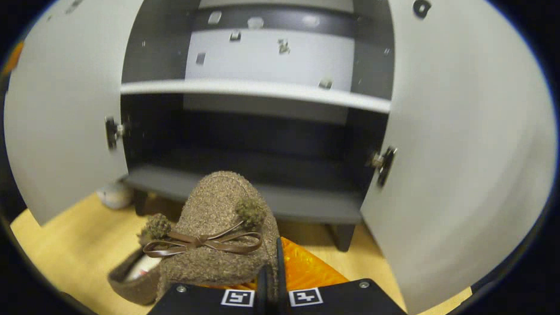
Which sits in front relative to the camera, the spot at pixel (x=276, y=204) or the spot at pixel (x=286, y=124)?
spot at pixel (x=276, y=204)
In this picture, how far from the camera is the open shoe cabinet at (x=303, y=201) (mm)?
325
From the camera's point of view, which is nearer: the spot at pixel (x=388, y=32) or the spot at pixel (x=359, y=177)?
spot at pixel (x=388, y=32)
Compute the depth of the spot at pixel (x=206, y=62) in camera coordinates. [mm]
450
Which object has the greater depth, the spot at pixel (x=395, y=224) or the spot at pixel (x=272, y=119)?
spot at pixel (x=272, y=119)
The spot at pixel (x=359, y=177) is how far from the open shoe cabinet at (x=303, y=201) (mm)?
135
